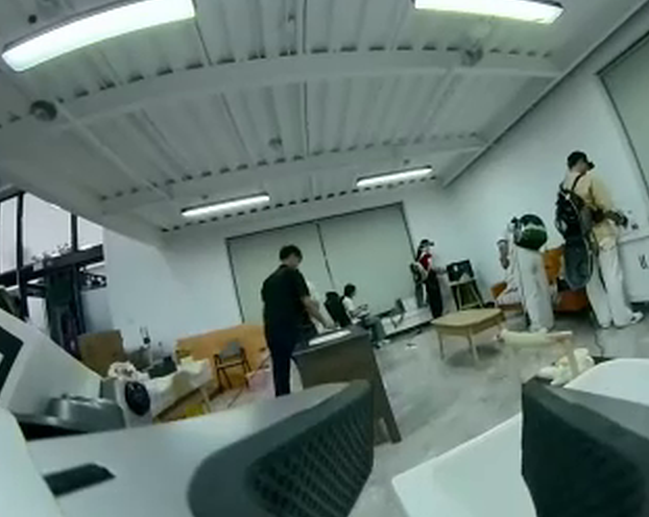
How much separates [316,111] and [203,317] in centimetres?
388.2

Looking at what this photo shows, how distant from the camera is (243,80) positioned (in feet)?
7.441

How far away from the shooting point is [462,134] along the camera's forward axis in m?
4.222

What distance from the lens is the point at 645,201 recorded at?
1.935 meters

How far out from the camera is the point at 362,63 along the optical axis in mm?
2292

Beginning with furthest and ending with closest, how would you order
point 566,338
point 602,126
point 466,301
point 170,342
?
point 170,342, point 466,301, point 602,126, point 566,338

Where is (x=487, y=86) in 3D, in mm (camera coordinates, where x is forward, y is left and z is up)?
(2969, -1765, 2021)

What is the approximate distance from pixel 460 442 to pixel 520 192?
3.697 meters

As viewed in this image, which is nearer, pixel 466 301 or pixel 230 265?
pixel 466 301

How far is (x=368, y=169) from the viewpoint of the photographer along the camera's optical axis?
467.9 cm

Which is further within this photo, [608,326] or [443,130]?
[443,130]

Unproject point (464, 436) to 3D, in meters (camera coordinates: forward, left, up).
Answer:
(1.623, -0.744, -1.084)

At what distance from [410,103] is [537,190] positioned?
2.137 metres

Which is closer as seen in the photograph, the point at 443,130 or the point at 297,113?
the point at 297,113

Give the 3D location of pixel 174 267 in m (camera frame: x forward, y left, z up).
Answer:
(5.566, 2.566, -0.182)

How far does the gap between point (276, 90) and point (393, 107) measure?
1.345m

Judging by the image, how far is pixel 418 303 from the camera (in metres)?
4.949

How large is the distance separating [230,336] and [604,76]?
6415 mm

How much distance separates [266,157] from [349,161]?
43.13 inches

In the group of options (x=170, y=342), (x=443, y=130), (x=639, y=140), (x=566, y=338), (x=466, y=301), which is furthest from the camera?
(x=170, y=342)

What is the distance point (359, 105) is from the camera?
3173mm

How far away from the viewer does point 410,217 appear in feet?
15.805

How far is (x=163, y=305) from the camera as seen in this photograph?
5.461 meters
